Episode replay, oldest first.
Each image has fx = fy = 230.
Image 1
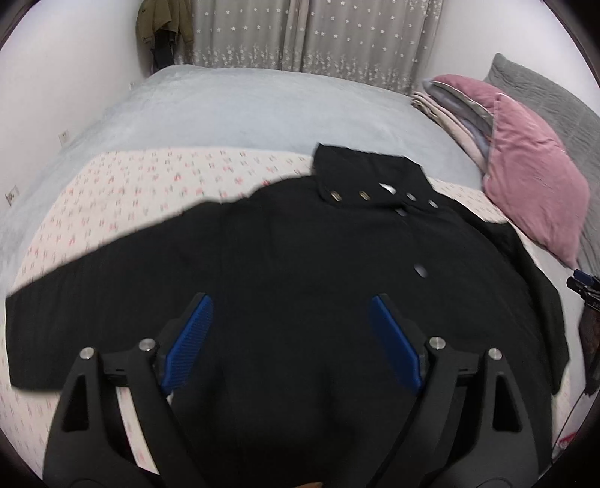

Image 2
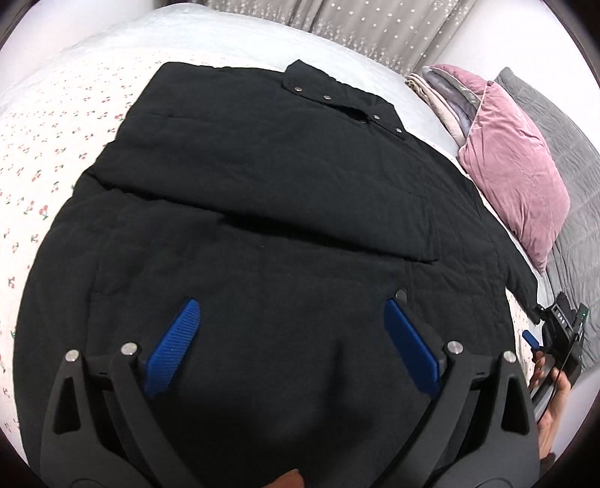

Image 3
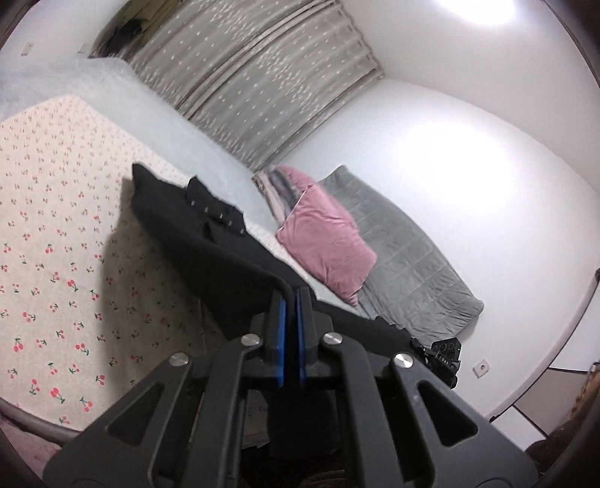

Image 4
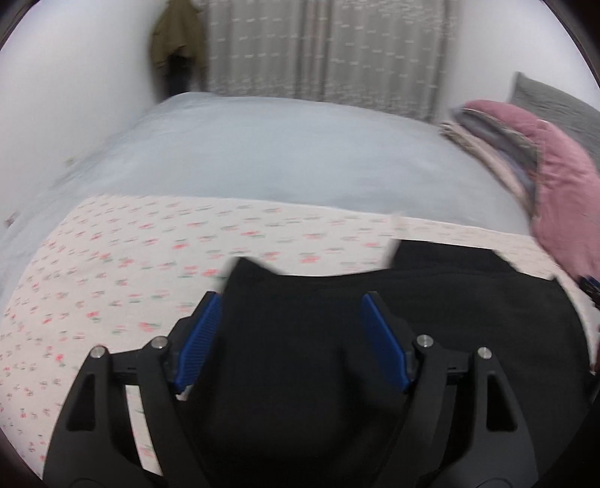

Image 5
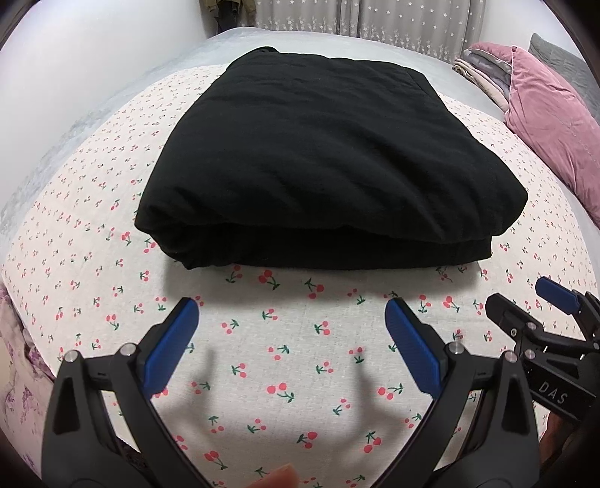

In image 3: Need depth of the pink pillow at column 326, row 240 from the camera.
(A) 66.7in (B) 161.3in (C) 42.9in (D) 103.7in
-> C
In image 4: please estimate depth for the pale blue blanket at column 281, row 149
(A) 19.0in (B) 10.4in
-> A
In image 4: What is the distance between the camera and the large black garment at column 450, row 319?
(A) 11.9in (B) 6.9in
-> B
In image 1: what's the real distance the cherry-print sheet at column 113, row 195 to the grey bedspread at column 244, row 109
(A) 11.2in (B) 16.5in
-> B
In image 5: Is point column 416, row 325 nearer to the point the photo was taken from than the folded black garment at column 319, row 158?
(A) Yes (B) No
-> A
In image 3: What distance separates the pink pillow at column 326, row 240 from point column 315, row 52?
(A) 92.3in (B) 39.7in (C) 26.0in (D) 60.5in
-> A
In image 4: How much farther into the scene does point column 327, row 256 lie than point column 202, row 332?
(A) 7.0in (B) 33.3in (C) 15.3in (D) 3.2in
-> A
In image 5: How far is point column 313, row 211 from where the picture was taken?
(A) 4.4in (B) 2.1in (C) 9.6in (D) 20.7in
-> A
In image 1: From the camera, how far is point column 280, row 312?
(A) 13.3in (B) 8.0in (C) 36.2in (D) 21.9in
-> B
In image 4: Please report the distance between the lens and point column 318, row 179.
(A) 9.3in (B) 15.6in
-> B
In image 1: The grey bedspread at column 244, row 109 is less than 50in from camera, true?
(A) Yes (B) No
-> A
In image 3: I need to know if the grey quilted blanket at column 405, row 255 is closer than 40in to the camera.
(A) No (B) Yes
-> A
